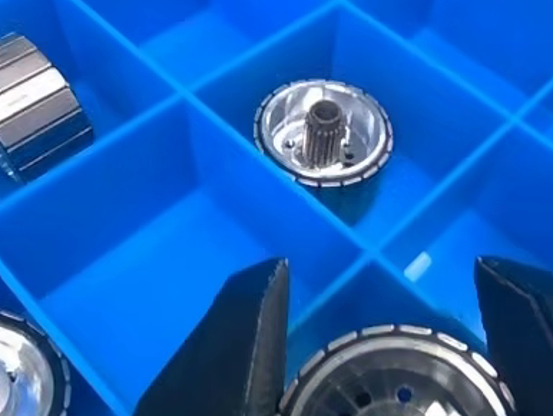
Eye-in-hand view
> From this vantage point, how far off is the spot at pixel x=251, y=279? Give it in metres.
about 0.088 metres
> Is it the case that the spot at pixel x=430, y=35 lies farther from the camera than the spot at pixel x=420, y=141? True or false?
true
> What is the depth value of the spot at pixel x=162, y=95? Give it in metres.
about 0.141 metres
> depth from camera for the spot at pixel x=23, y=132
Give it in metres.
about 0.138 metres
